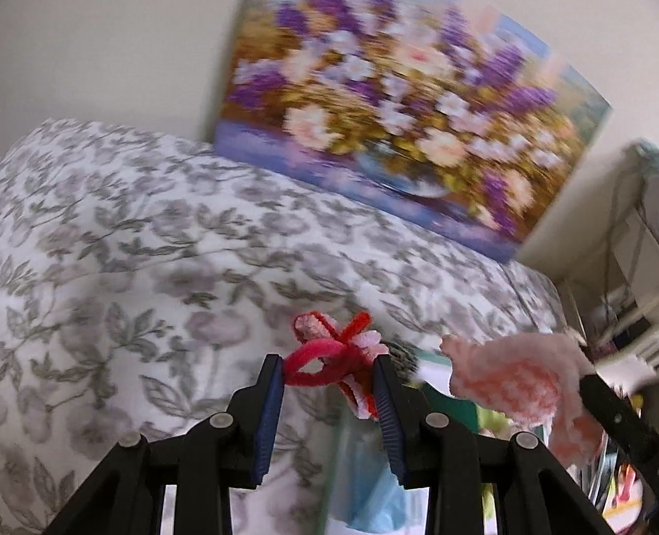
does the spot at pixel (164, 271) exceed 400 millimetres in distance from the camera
No
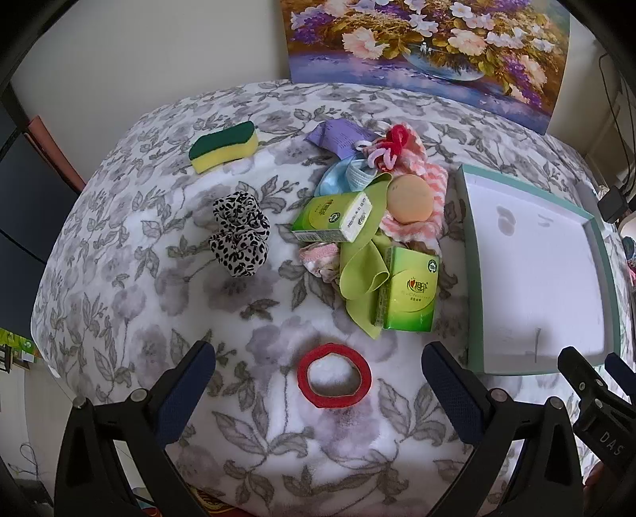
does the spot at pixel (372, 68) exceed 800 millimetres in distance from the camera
No
